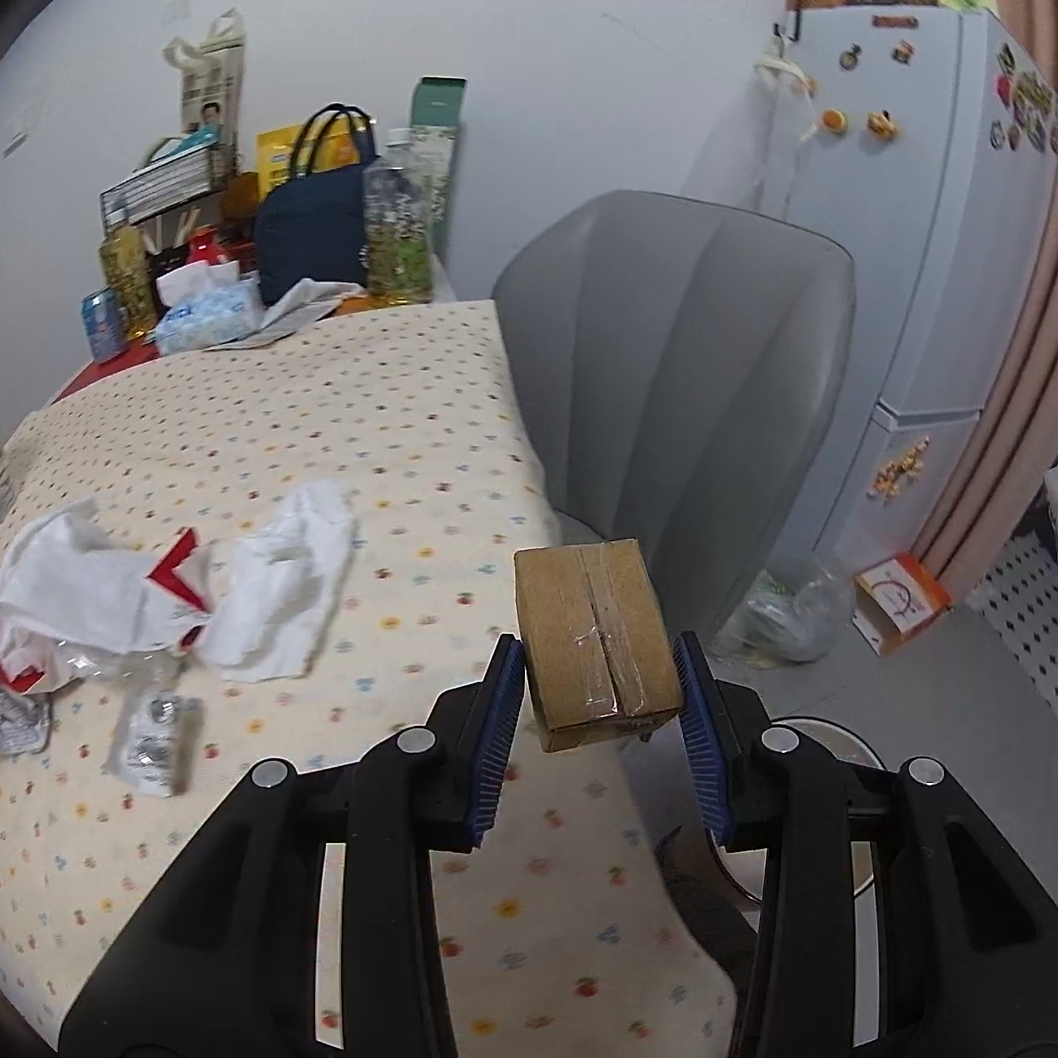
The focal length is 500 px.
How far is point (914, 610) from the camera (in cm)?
107.6
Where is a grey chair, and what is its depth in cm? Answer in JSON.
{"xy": [677, 383], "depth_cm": 56.2}
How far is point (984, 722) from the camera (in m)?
0.93
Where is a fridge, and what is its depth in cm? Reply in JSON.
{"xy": [946, 245], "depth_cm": 59.2}
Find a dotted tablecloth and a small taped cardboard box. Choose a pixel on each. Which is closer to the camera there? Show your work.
Dotted tablecloth: pixel (335, 424), depth ≈ 33.5 cm
Small taped cardboard box: pixel (592, 631), depth ≈ 10.9 cm
Depths: 10.9 < 33.5
Closer to the camera: small taped cardboard box
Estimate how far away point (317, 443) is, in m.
0.32
